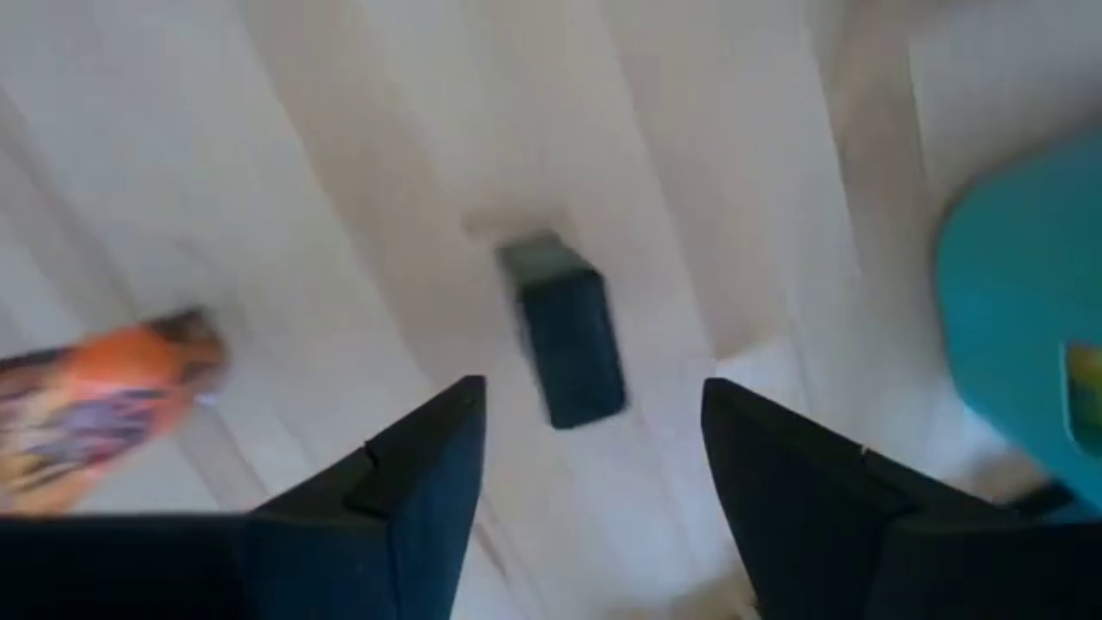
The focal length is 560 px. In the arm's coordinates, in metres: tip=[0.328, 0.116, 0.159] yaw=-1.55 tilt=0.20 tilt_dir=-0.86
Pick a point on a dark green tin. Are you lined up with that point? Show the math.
Dark green tin: at (563, 331)
Where the gripper would land: (541, 304)
Gap right in the image ~ 0.008 m
Gap up in the image ~ -0.010 m
Image right, in the arm's axes = (cos(yaw), sin(yaw)) = (cos(-1.55), sin(-1.55)) = (0.021, -1.000)
Image up, in the arm's axes = (-sin(yaw), cos(yaw)) = (1.000, 0.021)
Move = gap right * image right + gap up * image up = 0.008 * (0.021, -1.000) + (-0.010) * (1.000, 0.021) = (-0.010, -0.008) m
Target = tip + move = (0.328, 0.116) + (-0.010, -0.008) = (0.318, 0.108) m
Length of the move = sqrt((-0.010)**2 + (-0.008)**2) = 0.013 m
Lined up (within 0.02 m)? 0.013 < 0.02, so yes
